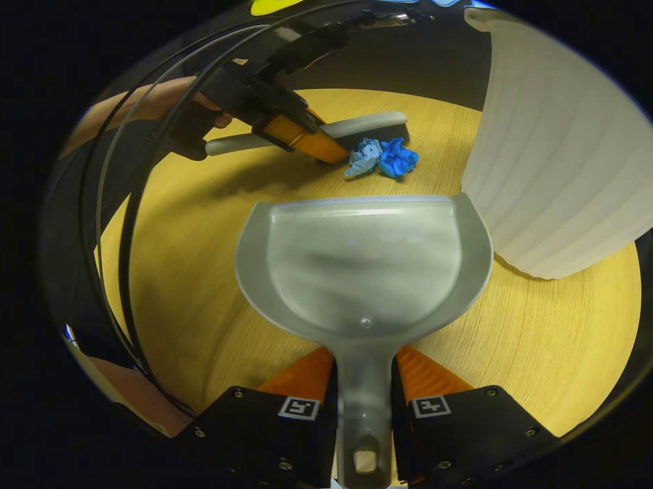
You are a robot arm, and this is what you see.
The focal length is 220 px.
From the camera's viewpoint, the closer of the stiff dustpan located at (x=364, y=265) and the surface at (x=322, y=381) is the surface at (x=322, y=381).
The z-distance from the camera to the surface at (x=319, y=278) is 173 mm.
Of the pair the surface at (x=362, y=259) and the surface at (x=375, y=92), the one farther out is the surface at (x=375, y=92).
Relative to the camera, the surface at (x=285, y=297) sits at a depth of 168 mm.
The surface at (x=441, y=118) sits 285 mm from the camera.
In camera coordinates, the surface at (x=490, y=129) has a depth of 108 mm.
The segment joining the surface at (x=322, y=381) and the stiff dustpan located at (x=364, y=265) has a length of 105 mm.
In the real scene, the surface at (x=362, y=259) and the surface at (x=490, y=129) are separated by 162 mm, point to point.
